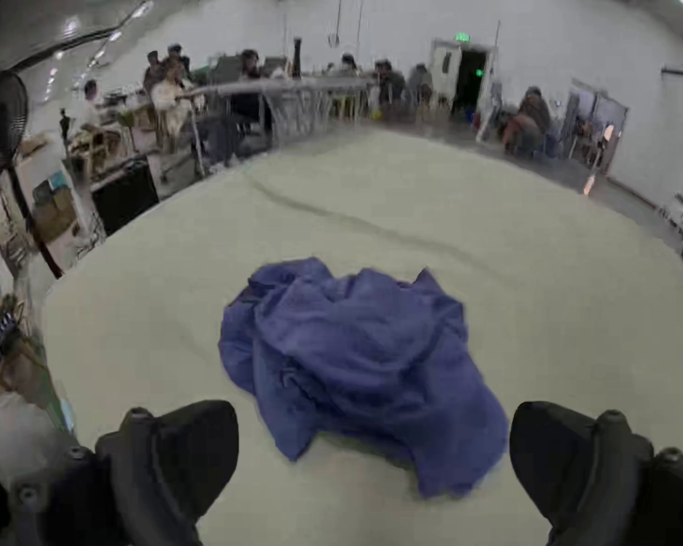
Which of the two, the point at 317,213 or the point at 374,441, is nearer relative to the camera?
the point at 374,441

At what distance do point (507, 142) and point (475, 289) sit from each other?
446.6 cm

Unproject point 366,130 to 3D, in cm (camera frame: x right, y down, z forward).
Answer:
(10.1, -65.4, 108.1)

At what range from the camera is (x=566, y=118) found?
387.7 cm

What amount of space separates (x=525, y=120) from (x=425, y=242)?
396.2 centimetres

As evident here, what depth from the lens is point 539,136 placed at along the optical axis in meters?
2.766

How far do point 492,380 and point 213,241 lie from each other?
0.458 metres

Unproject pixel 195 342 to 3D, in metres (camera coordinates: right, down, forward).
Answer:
(-0.174, 0.080, 0.274)

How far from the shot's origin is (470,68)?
4.444m

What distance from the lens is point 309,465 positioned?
0.610 feet

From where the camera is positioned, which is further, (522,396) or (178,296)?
(178,296)

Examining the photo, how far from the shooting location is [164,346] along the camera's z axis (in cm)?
26.5

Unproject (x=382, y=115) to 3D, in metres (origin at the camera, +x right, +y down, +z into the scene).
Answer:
(0.647, -2.779, 4.021)

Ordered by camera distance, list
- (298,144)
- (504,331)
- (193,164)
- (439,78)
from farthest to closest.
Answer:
(439,78) → (193,164) → (298,144) → (504,331)

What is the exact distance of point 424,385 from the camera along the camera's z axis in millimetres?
190

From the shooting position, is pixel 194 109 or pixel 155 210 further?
pixel 194 109

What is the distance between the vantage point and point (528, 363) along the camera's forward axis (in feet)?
0.824

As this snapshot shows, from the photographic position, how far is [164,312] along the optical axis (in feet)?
0.989

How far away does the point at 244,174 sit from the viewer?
2.057 ft

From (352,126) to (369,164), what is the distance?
1.919 feet

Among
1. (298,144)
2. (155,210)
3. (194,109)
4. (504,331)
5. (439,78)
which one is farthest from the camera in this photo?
(439,78)

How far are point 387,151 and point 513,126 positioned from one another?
3647mm

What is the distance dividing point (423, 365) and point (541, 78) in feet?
23.797
